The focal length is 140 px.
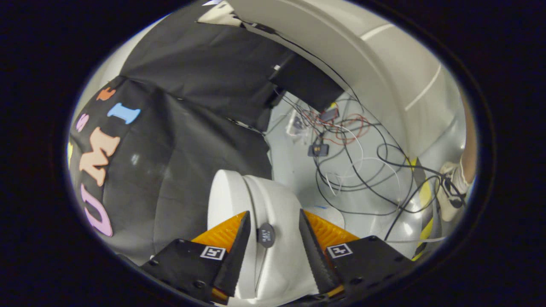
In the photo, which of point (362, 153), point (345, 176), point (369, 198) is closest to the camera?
point (369, 198)

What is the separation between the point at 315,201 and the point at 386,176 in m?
0.300

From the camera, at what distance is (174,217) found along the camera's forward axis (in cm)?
46.9

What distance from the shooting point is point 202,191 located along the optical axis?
0.641 metres

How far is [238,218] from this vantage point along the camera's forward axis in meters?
0.125

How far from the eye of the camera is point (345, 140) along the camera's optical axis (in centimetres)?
45.6

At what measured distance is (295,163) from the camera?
694mm

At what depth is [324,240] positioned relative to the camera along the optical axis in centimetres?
8.2

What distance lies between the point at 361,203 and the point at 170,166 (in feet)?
2.801

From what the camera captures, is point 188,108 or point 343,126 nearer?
point 343,126

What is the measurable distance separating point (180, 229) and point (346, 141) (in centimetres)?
82.4

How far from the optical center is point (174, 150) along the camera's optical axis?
25.04 inches

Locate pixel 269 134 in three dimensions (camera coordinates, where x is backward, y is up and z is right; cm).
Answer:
(-105.4, 22.0, -4.9)

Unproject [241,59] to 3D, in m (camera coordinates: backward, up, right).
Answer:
(-0.738, 0.834, -0.251)

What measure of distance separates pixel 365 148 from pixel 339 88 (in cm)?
32.6

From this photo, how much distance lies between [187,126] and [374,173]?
1006 mm

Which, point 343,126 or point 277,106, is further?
point 277,106

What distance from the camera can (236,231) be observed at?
0.099 metres

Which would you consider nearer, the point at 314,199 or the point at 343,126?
the point at 343,126

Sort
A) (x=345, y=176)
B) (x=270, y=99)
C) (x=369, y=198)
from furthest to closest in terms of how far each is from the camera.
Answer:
1. (x=270, y=99)
2. (x=345, y=176)
3. (x=369, y=198)

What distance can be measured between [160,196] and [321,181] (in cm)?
73.8

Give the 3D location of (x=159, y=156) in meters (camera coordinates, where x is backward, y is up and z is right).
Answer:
(-0.555, 0.018, -0.625)

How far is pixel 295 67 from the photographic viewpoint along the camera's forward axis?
0.409 metres
